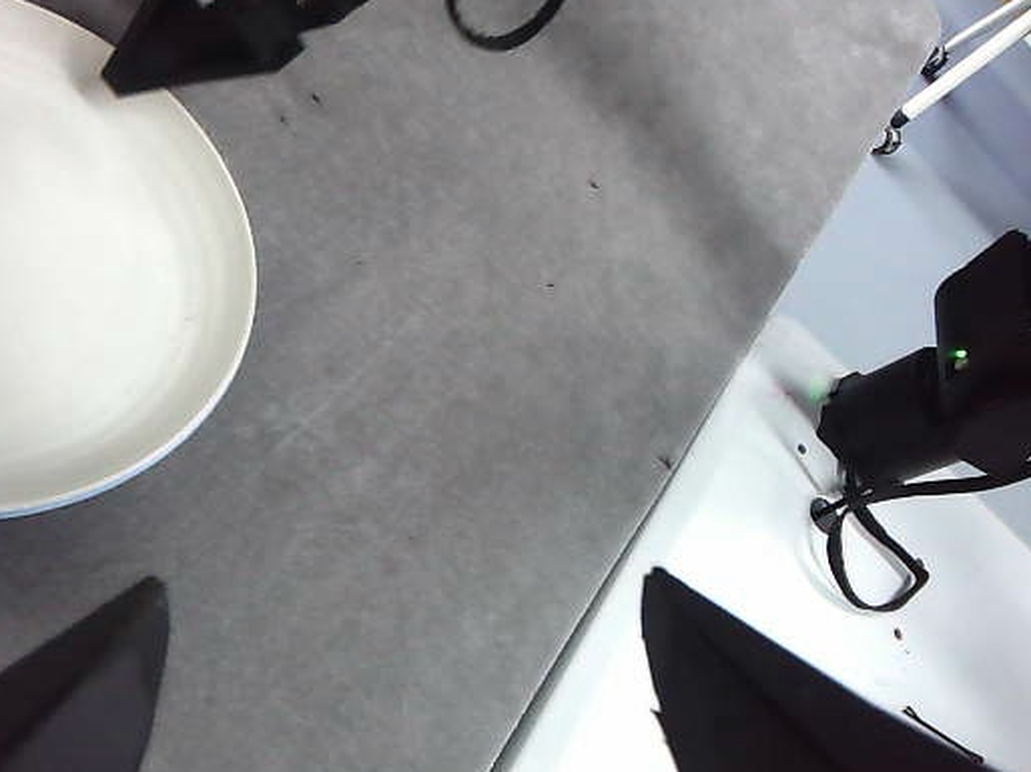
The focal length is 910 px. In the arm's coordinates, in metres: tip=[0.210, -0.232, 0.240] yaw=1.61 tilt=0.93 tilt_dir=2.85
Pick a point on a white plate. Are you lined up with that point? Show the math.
White plate: pixel (7, 253)
Going straight down, the gripper lands at: (152, 768)
Gap right in the picture ≈ -0.077 m
Gap up in the picture ≈ 0.166 m
Picture right, in the arm's axes = (cos(yaw), sin(yaw)) = (cos(1.61), sin(1.61)) = (-0.039, 0.999)
Picture up, in the arm's axes = (-sin(yaw), cos(yaw)) = (-0.999, -0.039)
Move = gap right · picture right + gap up · picture up = -0.077 · (-0.039, 0.999) + 0.166 · (-0.999, -0.039) = (-0.163, -0.083) m
Goal = tip + move = (0.210, -0.232) + (-0.163, -0.083) = (0.047, -0.315) m
Distance to move = √((-0.163)² + (-0.083)²) = 0.183 m
Lined up (within 0.02 m)? 0.183 ≥ 0.02, so no
